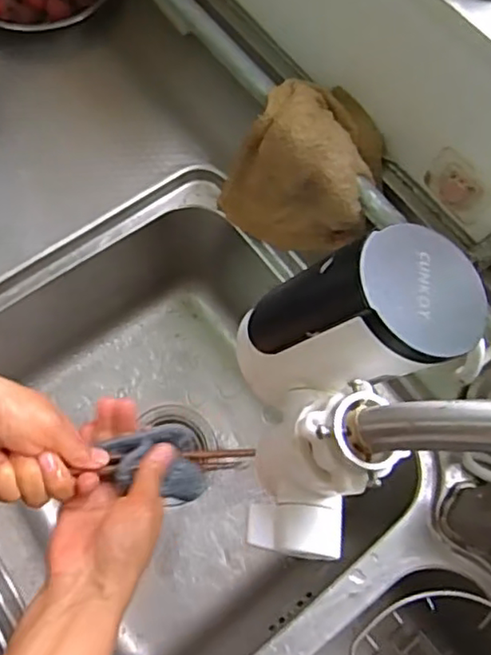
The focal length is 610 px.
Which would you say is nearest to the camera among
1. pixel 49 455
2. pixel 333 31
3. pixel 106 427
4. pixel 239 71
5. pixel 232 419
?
pixel 49 455

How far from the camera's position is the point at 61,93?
69.5cm

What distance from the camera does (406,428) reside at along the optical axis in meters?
0.25

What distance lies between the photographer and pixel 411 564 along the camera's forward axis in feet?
1.87

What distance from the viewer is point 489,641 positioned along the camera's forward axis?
0.80 m

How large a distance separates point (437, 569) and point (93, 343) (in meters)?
0.46

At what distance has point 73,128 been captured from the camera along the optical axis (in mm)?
672

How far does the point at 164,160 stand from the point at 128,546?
404mm

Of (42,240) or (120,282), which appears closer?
(42,240)

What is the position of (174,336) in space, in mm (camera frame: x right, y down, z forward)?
(-96, 10, 816)

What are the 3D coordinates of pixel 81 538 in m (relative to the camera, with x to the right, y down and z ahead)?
(-0.113, 0.143, 0.435)

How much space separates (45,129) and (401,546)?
22.05 inches

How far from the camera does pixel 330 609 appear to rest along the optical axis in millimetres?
541

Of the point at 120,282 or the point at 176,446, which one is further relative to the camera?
the point at 120,282

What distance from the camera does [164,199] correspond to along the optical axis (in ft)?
2.15

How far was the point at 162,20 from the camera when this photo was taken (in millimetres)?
760

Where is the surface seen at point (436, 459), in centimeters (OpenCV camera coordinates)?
(17.7, 12.0, 60.4)

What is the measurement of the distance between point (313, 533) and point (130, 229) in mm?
430

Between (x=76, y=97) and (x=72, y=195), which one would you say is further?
(x=76, y=97)

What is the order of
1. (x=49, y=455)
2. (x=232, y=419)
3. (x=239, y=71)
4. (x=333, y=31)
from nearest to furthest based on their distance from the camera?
(x=49, y=455), (x=239, y=71), (x=333, y=31), (x=232, y=419)

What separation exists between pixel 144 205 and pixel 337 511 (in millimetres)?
435

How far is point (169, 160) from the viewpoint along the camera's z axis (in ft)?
2.16

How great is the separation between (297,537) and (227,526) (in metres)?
0.47
